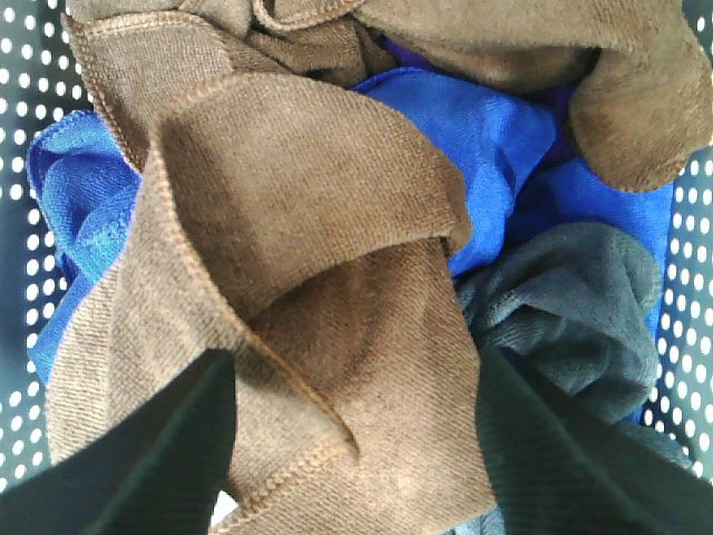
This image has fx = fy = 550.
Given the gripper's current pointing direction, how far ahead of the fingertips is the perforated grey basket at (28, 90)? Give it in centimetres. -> 10.9 centimetres.
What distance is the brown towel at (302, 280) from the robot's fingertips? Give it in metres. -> 0.034 metres.
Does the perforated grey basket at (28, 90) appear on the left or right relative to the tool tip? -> Left.
